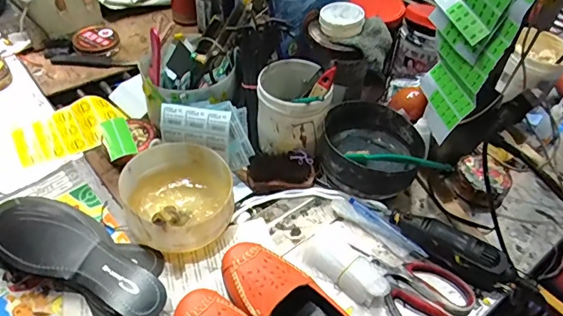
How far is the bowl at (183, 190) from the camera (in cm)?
63.5
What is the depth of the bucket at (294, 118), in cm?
72.7
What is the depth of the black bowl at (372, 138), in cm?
71.9
